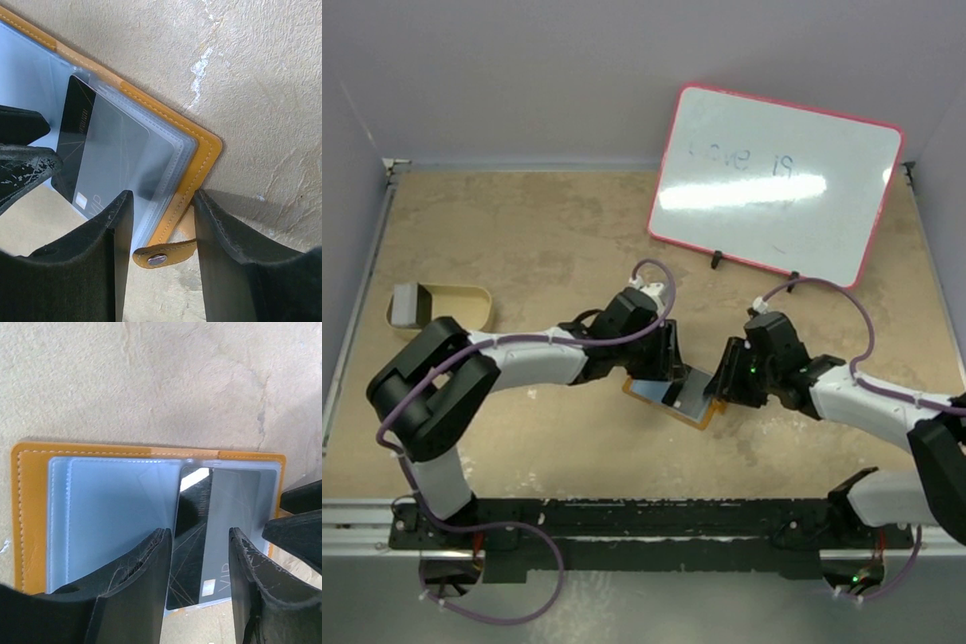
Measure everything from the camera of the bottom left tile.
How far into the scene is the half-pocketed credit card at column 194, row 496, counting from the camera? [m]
About 0.161 m
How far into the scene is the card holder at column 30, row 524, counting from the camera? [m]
About 0.137 m
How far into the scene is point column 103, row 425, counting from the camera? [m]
About 0.140 m
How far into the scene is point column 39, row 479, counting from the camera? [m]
About 0.134 m
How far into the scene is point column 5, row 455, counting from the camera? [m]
About 0.128 m
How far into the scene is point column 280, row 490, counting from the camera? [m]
About 0.195 m
